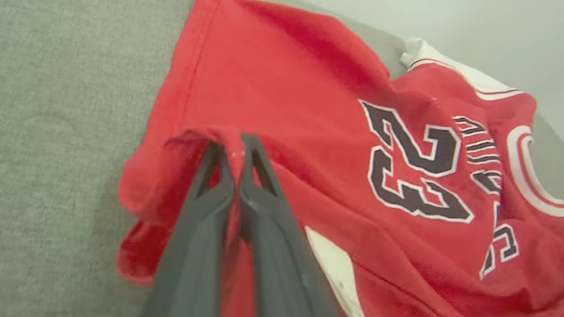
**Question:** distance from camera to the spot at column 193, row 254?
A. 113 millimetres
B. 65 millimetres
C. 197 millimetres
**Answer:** B.

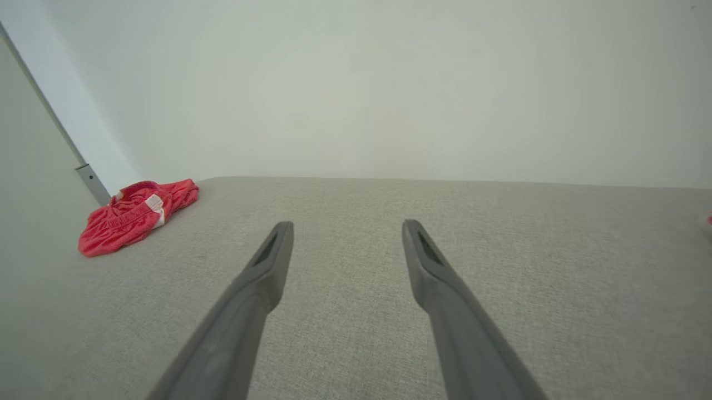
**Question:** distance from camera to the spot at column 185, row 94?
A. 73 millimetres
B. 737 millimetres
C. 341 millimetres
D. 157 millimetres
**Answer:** B.

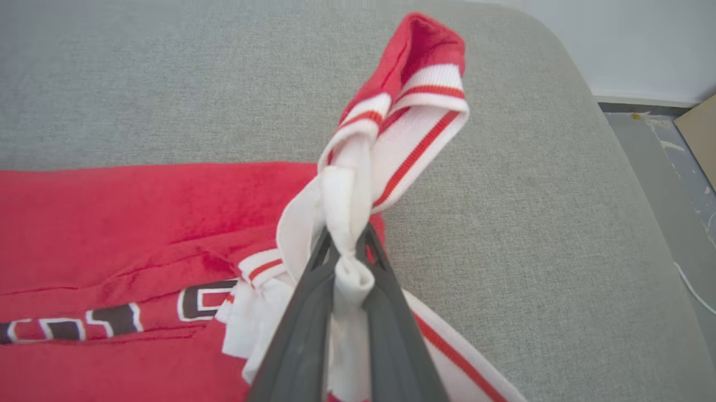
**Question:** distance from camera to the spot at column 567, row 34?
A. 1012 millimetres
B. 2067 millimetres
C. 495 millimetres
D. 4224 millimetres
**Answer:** C.

